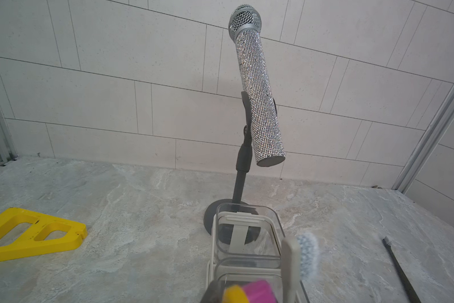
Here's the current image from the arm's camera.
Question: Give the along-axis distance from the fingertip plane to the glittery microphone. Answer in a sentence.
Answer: I'd say 27.1cm.

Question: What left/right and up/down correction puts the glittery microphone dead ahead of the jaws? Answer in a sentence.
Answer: It needs 0.7cm to the right and 14.4cm up.

